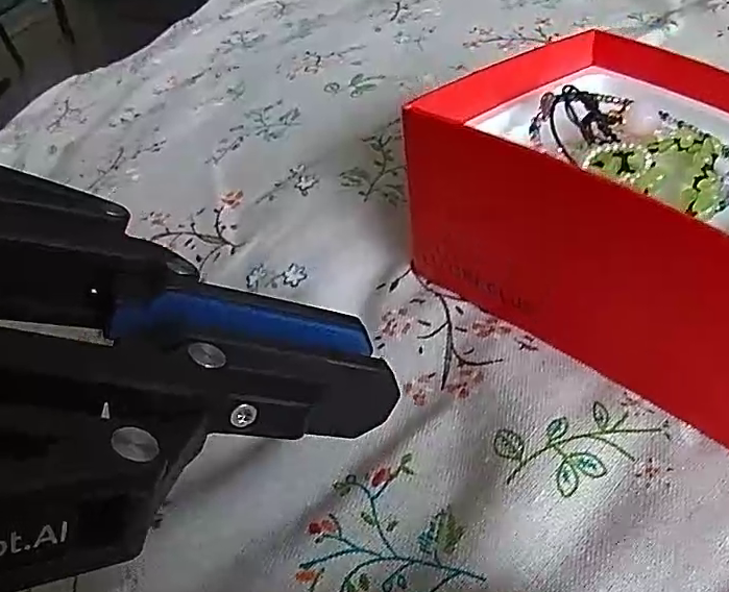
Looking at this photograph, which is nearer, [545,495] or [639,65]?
[545,495]

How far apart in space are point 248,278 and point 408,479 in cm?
9.6

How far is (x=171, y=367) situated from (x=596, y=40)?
183mm

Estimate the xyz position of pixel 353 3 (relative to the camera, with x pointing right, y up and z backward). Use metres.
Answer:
(-0.023, 0.234, -0.478)

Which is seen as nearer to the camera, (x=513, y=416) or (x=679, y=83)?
(x=513, y=416)

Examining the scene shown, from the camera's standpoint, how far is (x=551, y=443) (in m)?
0.149

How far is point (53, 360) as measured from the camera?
0.284 ft

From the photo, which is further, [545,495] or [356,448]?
[356,448]

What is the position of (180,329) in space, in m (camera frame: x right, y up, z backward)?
(-0.034, -0.005, -0.116)

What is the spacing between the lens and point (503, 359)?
0.169 m

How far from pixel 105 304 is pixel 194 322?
0.023 meters

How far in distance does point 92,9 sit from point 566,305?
3.638 feet

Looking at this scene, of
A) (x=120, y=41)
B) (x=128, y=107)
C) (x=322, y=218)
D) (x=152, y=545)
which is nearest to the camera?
(x=152, y=545)

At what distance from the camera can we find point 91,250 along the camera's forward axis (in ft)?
0.405

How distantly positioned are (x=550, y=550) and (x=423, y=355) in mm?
67

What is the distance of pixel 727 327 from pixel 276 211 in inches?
6.37

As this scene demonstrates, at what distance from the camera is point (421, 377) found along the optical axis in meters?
0.173

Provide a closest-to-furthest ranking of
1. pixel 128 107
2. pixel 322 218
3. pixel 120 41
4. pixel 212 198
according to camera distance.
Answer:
1. pixel 322 218
2. pixel 212 198
3. pixel 128 107
4. pixel 120 41

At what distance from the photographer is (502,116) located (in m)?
0.186

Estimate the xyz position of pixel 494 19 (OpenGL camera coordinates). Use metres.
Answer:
(0.063, 0.165, -0.349)

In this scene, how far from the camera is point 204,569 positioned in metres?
0.139

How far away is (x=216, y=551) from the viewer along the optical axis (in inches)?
5.60

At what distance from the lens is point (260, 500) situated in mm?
152
